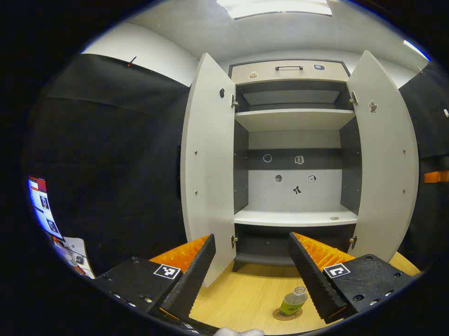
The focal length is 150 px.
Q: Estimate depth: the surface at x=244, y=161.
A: Approximately 70.6 centimeters
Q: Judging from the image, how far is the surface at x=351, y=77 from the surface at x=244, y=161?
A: Approximately 62.8 centimeters
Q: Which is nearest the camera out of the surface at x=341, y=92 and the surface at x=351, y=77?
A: The surface at x=351, y=77
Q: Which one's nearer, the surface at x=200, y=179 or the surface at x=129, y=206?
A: The surface at x=200, y=179
